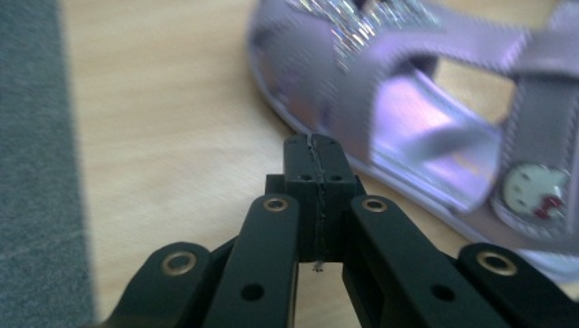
<question>How far is the surface at (18, 168) from me, looking through this camera?
(A) 41.1 cm (B) 63.6 cm</question>
<answer>B</answer>
<question>How distant is the surface at (66, 208) from the surface at (376, 49)?
(A) 37.8 cm (B) 73.3 cm</question>
<answer>B</answer>
<question>Give me the depth of the surface at (78, 125).
(A) 12.2 cm (B) 2.7 cm (C) 5.7 cm</question>
<answer>A</answer>
